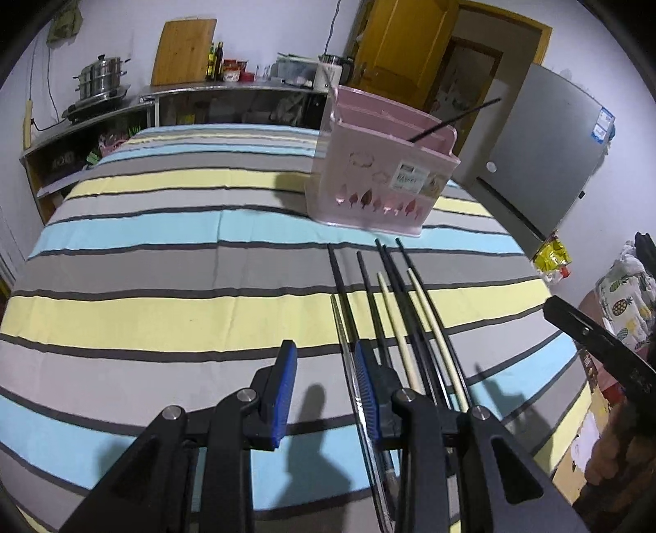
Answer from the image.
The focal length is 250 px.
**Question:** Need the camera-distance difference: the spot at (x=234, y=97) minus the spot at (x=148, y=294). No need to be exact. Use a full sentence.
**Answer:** The camera's distance to the spot at (x=234, y=97) is greater than its distance to the spot at (x=148, y=294) by 39 in.

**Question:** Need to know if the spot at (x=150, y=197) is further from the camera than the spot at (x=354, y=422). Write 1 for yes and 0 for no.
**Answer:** 1

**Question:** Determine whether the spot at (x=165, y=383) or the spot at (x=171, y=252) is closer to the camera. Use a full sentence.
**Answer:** Of the spot at (x=165, y=383) and the spot at (x=171, y=252), nearest the camera position is the spot at (x=165, y=383).

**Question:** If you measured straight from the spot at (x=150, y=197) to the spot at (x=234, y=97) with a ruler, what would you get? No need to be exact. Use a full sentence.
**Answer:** The spot at (x=150, y=197) and the spot at (x=234, y=97) sit about 56 in from each other.

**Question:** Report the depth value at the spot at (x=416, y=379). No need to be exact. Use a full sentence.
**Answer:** As far as I can tell, the spot at (x=416, y=379) is 7 in from the camera.

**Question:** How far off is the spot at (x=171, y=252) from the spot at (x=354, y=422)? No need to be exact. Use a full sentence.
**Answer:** From the spot at (x=354, y=422) to the spot at (x=171, y=252) it is 8 in.

